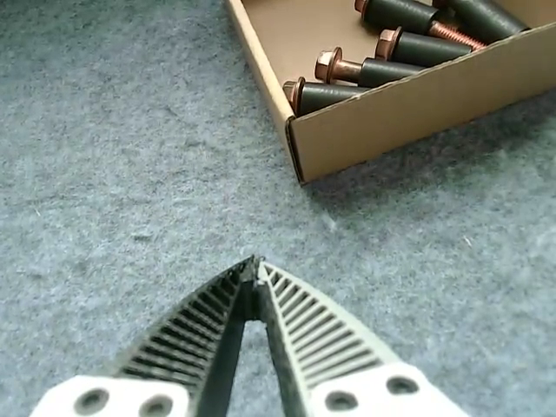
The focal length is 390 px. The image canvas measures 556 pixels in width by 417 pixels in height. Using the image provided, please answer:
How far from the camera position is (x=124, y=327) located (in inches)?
6.95

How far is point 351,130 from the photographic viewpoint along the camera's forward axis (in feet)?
0.539

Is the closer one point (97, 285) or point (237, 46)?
point (97, 285)

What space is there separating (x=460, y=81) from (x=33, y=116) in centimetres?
24.2

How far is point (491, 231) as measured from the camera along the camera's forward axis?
0.165 meters

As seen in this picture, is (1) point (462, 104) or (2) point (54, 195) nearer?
(1) point (462, 104)

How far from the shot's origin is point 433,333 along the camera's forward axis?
15.3 centimetres

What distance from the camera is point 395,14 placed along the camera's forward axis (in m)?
0.206

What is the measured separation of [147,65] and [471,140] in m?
0.191

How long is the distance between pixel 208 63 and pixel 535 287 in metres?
0.203

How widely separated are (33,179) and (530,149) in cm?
25.7

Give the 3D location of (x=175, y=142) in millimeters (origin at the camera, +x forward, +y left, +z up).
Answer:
(216, 56, 36)

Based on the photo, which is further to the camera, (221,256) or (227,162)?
(227,162)

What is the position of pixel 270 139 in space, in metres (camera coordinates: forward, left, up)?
(0.205, 0.004, 0.036)

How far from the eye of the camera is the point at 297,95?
188mm

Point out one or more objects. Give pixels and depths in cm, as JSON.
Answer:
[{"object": "box wall", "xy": [408, 108], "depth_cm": 16.5}]

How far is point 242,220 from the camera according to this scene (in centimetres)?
18.8

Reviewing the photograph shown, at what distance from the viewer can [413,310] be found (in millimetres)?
158
